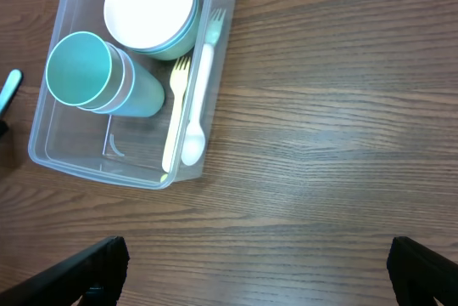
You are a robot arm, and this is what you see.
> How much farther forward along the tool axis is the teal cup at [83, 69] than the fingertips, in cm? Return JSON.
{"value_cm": 24.3}
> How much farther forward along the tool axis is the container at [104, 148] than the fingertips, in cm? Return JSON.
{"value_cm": 28.9}
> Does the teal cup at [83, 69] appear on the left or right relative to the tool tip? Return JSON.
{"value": "left"}
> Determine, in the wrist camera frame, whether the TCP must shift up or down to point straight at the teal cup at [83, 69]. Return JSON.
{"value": "up"}
